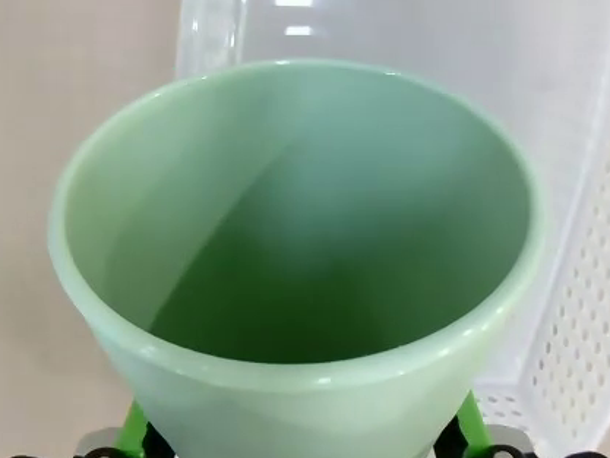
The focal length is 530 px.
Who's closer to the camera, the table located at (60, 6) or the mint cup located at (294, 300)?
mint cup

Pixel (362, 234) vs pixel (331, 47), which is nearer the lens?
pixel (362, 234)

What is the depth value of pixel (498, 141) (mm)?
102

